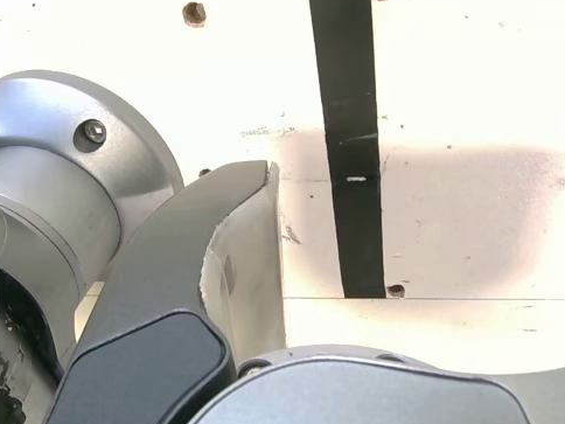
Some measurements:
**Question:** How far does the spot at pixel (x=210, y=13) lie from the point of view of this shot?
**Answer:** ~0.14 meters

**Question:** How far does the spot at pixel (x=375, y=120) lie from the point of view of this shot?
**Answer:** ~0.15 meters

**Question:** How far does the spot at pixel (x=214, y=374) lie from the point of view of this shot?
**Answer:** ~0.06 meters

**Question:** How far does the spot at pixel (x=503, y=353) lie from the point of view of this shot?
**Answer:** ~0.21 meters

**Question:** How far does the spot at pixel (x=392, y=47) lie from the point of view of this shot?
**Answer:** ~0.14 meters

